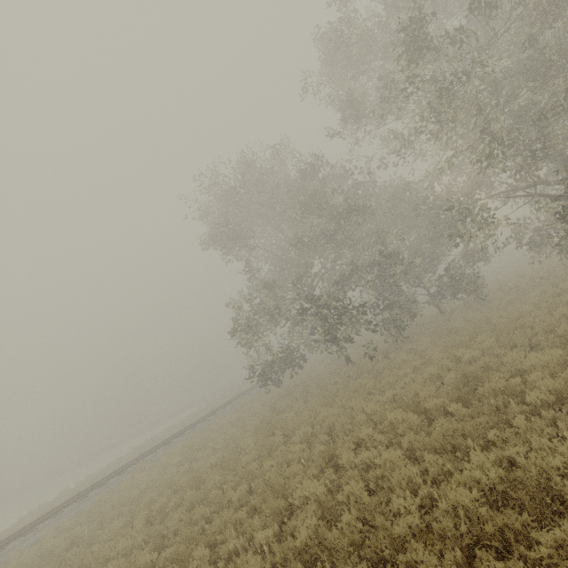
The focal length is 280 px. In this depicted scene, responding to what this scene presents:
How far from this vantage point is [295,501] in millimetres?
6496

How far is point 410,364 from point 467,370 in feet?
12.9

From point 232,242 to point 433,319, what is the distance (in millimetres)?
16112

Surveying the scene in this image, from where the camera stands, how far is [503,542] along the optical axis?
367cm

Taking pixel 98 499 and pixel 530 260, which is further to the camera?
pixel 530 260

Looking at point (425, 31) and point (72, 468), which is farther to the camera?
point (72, 468)

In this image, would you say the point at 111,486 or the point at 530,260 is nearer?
the point at 111,486

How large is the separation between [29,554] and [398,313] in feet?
73.5

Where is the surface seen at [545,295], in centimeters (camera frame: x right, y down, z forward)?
(1266, 58, 1376)

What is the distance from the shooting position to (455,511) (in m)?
4.30

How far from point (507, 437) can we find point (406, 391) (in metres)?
4.49

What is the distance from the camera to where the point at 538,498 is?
4.02 metres

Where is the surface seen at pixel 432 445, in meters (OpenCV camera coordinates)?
(3.30, 3.58, 6.30)

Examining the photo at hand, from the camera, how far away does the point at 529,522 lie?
11.7ft

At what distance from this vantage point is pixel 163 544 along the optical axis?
26.6ft

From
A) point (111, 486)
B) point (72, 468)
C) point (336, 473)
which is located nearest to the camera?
point (336, 473)

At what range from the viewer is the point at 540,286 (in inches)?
617

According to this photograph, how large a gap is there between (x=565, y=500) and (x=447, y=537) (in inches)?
72.6

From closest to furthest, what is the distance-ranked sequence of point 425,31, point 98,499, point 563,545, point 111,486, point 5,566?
point 563,545 < point 425,31 < point 5,566 < point 98,499 < point 111,486

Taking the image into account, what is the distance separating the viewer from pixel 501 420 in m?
6.10

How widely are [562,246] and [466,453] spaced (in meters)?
10.8

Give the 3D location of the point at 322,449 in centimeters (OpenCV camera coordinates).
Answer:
(118, 507, 870)

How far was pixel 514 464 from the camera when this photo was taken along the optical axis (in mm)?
5191
